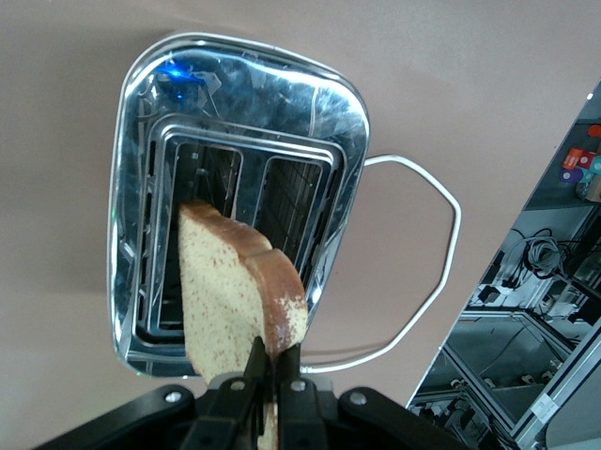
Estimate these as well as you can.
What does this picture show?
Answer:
A black gripper holds a slice of bread over a shiny metal toaster on a plain tabletop.
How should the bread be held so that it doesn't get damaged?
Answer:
Grip it gently near one edge, since it is soft and squeezing hard could crush or tear it.
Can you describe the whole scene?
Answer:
A shiny metal toaster with two slots sits on a plain, light surface, with a white cord curving away from it. A black gripper holds a slice of bread with a brown crust over one of the slots. Beyond the edge of the surface there are metal frame bars, tangled cables and some small colourful objects.
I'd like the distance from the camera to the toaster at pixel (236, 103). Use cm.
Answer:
About 19.7 cm
